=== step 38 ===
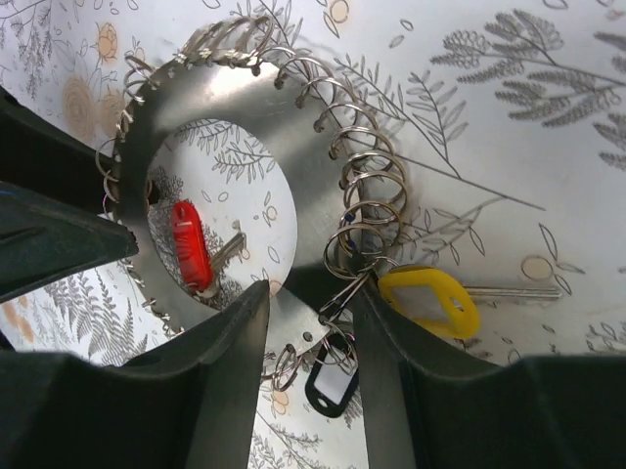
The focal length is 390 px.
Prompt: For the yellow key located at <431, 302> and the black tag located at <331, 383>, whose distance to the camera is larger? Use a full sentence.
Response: Of the yellow key located at <431, 302> and the black tag located at <331, 383>, the camera is farther from the black tag.

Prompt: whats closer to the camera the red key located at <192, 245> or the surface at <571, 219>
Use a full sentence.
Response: For the red key located at <192, 245> versus the surface at <571, 219>, closer to the camera is the surface at <571, 219>.

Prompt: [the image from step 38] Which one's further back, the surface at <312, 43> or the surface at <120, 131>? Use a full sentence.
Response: Out of the surface at <312, 43> and the surface at <120, 131>, the one further from the camera is the surface at <120, 131>.

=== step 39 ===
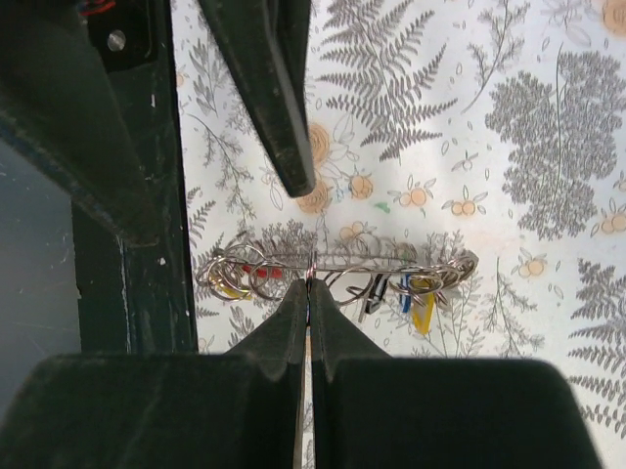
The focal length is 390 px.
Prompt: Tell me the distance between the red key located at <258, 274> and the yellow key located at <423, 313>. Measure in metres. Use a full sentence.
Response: The segment joining the red key located at <258, 274> and the yellow key located at <423, 313> has a length of 0.132 m.

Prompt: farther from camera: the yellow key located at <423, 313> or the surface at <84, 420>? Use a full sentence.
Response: In this photo, of the yellow key located at <423, 313> and the surface at <84, 420>, the more distant one is the yellow key located at <423, 313>.

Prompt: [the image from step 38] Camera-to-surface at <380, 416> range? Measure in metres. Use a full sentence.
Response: The distance between the lens and the surface at <380, 416> is 0.087 m.

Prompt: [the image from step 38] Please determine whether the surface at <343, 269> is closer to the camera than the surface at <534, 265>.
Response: No

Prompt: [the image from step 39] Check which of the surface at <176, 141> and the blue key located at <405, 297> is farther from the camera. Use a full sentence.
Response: Of the surface at <176, 141> and the blue key located at <405, 297>, the one with the larger depth is the surface at <176, 141>.

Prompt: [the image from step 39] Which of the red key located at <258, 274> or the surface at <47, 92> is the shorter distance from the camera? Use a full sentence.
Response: Depth-wise, of the red key located at <258, 274> and the surface at <47, 92>, the nearer is the surface at <47, 92>.

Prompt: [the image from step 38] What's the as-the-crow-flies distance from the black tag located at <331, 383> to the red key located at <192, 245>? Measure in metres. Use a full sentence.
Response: The vector from the black tag located at <331, 383> to the red key located at <192, 245> has a length of 0.098 m.

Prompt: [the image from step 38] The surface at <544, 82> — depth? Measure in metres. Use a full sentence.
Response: Looking through the camera, the surface at <544, 82> is about 0.105 m away.

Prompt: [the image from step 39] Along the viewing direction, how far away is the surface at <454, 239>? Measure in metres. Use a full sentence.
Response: The surface at <454, 239> has a depth from the camera of 0.281 m.

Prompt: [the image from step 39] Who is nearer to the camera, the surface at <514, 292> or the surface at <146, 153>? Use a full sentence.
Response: Looking at the surface at <514, 292> and the surface at <146, 153>, the camera sits closer to the surface at <514, 292>.

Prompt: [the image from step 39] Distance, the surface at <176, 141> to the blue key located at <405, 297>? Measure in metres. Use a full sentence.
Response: Between the surface at <176, 141> and the blue key located at <405, 297>, the distance is 0.241 m.

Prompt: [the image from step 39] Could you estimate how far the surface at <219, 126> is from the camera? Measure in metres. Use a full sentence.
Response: The picture puts the surface at <219, 126> at a depth of 0.333 m.

